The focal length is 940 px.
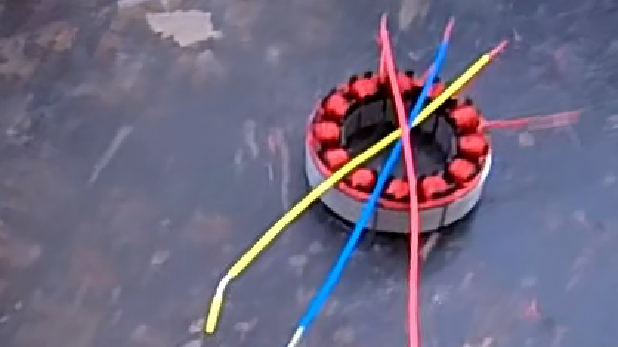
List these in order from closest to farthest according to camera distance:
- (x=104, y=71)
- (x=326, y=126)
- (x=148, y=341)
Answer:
(x=148, y=341) → (x=326, y=126) → (x=104, y=71)

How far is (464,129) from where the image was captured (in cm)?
45.3

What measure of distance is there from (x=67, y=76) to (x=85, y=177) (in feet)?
0.24

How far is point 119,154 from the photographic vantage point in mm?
469

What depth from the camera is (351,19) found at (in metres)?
0.54

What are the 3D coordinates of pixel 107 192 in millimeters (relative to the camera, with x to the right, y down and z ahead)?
(-98, 9, 453)

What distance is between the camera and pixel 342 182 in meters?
0.43

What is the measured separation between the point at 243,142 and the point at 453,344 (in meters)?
0.15

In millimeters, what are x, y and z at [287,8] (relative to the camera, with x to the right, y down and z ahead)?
(-13, -96, 546)

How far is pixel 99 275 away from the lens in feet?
1.39

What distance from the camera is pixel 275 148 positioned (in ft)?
1.56

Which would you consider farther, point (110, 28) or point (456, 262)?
point (110, 28)

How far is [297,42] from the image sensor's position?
1.727 ft

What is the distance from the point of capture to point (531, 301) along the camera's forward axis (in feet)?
1.40

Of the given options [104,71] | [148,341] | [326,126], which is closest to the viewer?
[148,341]

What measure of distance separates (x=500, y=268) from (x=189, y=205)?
0.15 meters

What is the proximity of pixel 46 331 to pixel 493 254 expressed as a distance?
207 millimetres

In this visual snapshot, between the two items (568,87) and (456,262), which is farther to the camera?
(568,87)

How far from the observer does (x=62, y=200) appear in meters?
0.45

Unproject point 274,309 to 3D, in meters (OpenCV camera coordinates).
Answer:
(-0.015, 0.061, 0.415)

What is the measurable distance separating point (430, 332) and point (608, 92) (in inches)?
7.39

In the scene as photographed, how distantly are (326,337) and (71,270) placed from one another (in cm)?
12.0

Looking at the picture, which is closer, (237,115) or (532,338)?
(532,338)
